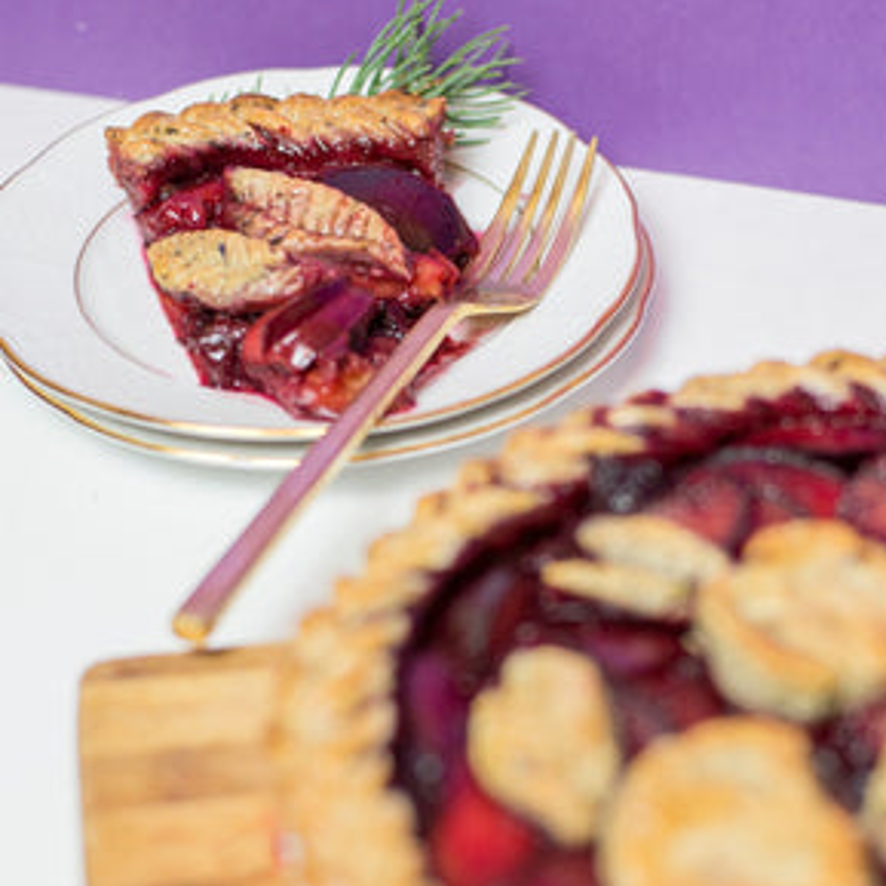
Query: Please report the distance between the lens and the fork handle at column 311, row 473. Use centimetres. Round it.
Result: 50 cm
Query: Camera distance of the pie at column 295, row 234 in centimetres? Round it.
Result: 59 cm
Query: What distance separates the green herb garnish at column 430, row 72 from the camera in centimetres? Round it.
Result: 68 cm
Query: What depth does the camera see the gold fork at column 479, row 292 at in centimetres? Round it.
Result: 58 cm
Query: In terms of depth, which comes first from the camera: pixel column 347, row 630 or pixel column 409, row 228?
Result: pixel column 347, row 630
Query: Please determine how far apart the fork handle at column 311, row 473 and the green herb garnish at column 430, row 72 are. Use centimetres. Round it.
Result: 21 cm
